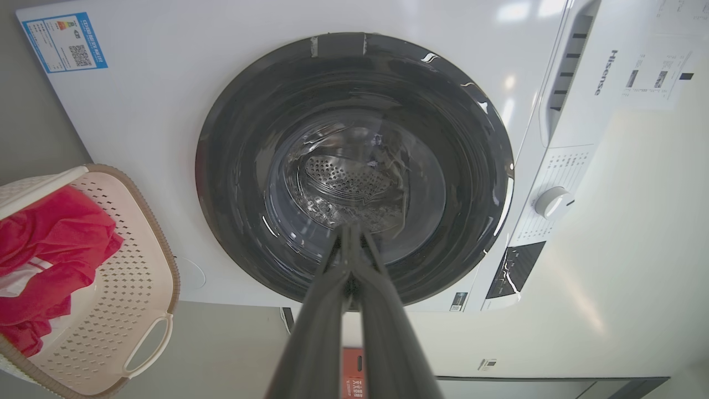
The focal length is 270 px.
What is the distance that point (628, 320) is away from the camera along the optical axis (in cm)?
69.3

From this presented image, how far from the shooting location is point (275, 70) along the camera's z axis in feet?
1.095

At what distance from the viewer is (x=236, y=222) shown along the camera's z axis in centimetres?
46.1

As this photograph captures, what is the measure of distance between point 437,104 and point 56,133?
58.2cm

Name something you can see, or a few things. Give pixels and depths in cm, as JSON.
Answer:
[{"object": "basket", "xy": [119, 277], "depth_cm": 48.0}]

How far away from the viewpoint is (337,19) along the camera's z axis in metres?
0.321

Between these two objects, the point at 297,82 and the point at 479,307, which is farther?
the point at 479,307

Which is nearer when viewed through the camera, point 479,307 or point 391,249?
point 391,249

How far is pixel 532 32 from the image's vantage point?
0.320 metres

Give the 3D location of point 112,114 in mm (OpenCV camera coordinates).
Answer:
(-369, -116, 404)

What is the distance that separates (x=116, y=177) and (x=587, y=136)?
0.694 meters

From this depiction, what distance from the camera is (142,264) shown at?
479mm

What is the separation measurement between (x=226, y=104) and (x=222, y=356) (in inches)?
35.30

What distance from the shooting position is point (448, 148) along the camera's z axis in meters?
0.382

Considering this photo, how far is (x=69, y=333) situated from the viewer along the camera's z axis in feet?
1.342

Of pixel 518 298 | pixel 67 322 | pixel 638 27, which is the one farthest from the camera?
pixel 518 298

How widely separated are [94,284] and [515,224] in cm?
77.2

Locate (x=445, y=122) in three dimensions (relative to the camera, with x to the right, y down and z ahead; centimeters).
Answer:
(12.5, -9.1, 36.2)
